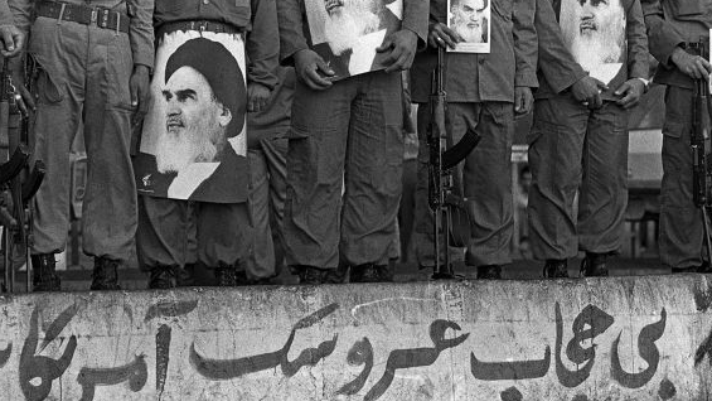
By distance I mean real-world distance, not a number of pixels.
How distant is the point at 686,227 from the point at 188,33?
2851mm

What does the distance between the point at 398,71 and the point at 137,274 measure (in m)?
3.32

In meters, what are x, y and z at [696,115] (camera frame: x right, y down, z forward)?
(1.71, -0.43, 7.48)

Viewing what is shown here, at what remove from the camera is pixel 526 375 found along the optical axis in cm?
597

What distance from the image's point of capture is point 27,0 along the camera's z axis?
6152 millimetres

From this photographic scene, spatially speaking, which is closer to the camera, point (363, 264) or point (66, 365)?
point (66, 365)

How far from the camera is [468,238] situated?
21.2ft

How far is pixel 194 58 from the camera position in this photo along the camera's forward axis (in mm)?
6383

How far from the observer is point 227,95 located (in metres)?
6.41

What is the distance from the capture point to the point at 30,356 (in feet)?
17.5

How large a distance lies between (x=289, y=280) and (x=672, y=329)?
3418 millimetres

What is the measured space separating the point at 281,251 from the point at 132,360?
3.40 metres

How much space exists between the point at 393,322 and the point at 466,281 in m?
0.36

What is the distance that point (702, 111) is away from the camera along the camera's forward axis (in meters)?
7.45

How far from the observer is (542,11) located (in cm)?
723

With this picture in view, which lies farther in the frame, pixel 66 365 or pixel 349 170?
pixel 349 170

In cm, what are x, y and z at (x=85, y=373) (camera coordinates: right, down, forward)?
(-100, 64, 541)

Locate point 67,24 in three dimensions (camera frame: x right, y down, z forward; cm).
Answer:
(-119, -73, 607)

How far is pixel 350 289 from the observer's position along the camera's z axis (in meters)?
5.77

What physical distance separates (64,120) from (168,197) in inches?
22.9

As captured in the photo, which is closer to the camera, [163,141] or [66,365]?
[66,365]
